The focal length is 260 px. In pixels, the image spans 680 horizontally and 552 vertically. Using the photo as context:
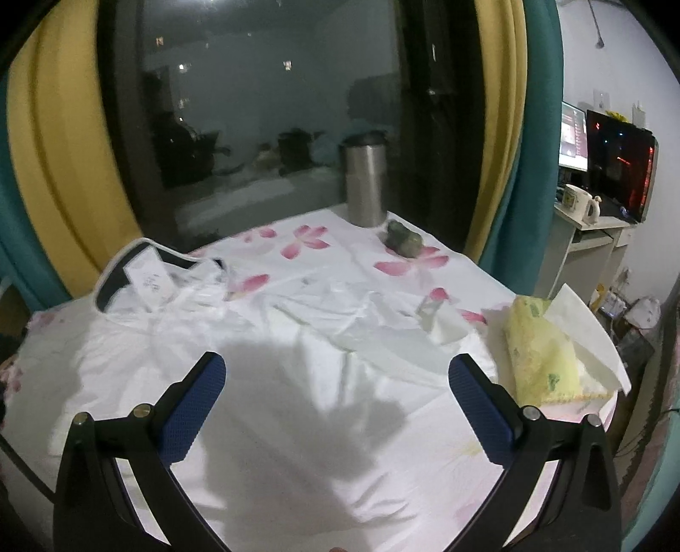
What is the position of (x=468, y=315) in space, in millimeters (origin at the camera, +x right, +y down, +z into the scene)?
(144, 39, 264)

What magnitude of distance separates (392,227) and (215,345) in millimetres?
290

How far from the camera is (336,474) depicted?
15.2 centimetres

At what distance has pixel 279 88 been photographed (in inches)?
21.91

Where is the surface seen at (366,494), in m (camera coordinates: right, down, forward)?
(0.018, 0.149, 0.137)

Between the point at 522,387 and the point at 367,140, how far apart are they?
387 mm

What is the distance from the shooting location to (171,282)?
1.077 feet

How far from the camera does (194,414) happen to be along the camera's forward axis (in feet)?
0.238

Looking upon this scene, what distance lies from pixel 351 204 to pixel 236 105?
0.419m

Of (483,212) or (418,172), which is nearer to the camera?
(483,212)

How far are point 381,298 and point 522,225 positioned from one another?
1.943 ft

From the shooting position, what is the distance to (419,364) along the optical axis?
22.4 centimetres

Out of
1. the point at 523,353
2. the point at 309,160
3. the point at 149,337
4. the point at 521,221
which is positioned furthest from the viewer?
the point at 309,160

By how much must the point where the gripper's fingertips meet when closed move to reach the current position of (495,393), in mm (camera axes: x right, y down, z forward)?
(51, 1, -59)

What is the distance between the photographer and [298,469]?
15.6 centimetres

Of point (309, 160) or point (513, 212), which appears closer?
point (513, 212)

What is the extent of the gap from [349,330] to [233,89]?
2.068ft

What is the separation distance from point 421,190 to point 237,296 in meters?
0.730

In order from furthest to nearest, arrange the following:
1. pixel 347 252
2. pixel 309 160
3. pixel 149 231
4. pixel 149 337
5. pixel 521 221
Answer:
pixel 309 160
pixel 521 221
pixel 149 231
pixel 347 252
pixel 149 337

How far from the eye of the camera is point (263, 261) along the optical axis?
40.1 cm

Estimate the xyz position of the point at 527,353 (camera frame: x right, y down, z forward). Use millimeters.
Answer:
(155, 60, 169)

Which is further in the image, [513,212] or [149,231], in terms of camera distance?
[513,212]

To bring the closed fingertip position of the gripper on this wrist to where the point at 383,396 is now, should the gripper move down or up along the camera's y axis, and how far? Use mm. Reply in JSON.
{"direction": "down", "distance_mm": 62}

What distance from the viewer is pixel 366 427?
0.599 feet

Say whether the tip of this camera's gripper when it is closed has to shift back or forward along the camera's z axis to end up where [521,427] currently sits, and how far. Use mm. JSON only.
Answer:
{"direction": "back", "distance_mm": 75}

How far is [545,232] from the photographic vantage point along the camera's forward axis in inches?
22.45

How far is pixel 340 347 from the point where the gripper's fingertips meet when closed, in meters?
0.125
